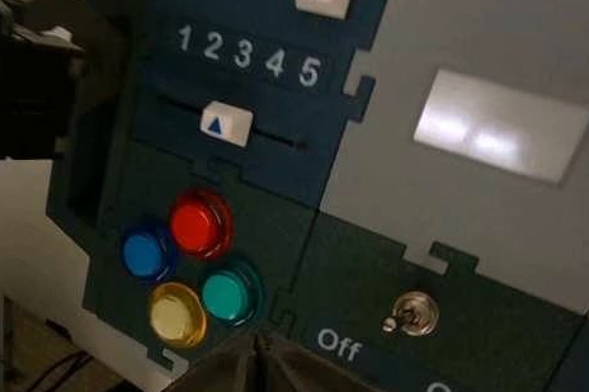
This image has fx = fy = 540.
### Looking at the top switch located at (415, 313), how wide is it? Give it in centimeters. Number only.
1.7

